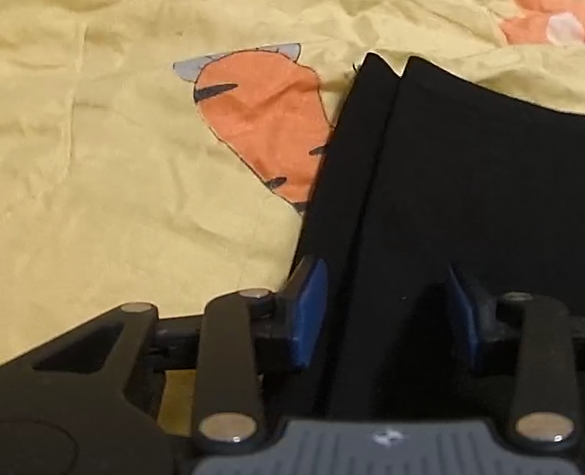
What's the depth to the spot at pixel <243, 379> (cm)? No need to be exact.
8 centimeters
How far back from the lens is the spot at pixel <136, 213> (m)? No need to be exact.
0.17 meters
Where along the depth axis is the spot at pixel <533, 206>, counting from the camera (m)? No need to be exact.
0.18 meters
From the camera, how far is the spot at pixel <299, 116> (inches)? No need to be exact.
8 inches
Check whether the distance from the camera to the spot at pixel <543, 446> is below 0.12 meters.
Yes
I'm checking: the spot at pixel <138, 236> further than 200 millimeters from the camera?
No
